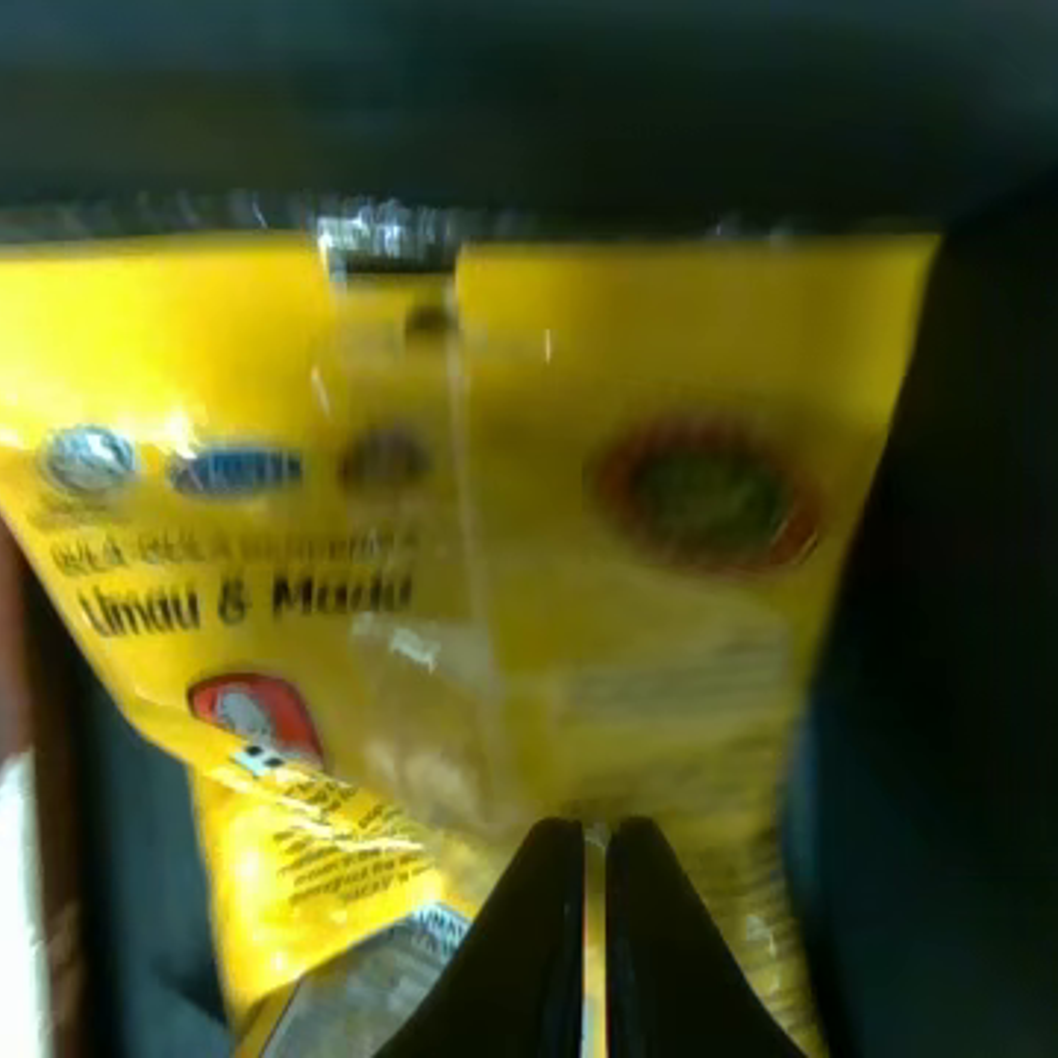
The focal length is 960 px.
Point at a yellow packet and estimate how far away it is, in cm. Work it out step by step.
Location: (427, 515)
Endpoints: (384, 930), (397, 278)
Apparent size = sqrt((397 - 384)**2 + (930 - 278)**2) = 652 px
True size ~ 8.5 cm
Depth = focal length * true size / apparent size = 960 * 8.5 / 652 = 12.5 cm
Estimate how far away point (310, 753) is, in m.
0.122
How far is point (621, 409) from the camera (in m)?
0.127
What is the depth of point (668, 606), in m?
0.129
